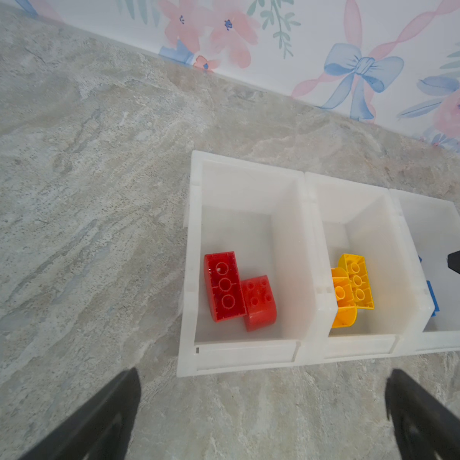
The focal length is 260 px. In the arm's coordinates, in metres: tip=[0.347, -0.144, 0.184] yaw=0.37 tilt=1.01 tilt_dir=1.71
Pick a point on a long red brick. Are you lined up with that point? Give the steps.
Long red brick: pixel (225, 287)
Going straight down, the gripper lands at: (195, 387)
Gap right in the image ≈ 0.018 m
Gap up in the image ≈ 0.084 m
Image right, in the arm's axes = (cos(yaw), sin(yaw)) = (cos(0.37), sin(0.37)) = (0.932, 0.362)
Image up, in the arm's axes = (-sin(yaw), cos(yaw)) = (-0.362, 0.932)
Move = gap right × image right + gap up × image up = 0.018 × (0.932, 0.362) + 0.084 × (-0.362, 0.932) = (-0.014, 0.085) m
Goal = tip + move = (0.347, -0.144) + (-0.014, 0.085) = (0.333, -0.059) m
Length of the move = √((-0.014)² + 0.085²) = 0.086 m
Lined up (within 0.02 m)? 0.086 ≥ 0.02, so no
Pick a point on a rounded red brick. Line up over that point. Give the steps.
Rounded red brick: pixel (259, 303)
Going straight down, the gripper lands at: (195, 387)
Gap right in the image ≈ 0.053 m
Gap up in the image ≈ 0.070 m
Image right, in the arm's axes = (cos(yaw), sin(yaw)) = (cos(0.37), sin(0.37)) = (0.932, 0.362)
Image up, in the arm's axes = (-sin(yaw), cos(yaw)) = (-0.362, 0.932)
Move = gap right × image right + gap up × image up = 0.053 × (0.932, 0.362) + 0.070 × (-0.362, 0.932) = (0.024, 0.084) m
Goal = tip + move = (0.347, -0.144) + (0.024, 0.084) = (0.371, -0.060) m
Length of the move = √(0.024² + 0.084²) = 0.087 m
Lined up before the move (within 0.02 m)? 0.087 ≥ 0.02, so no
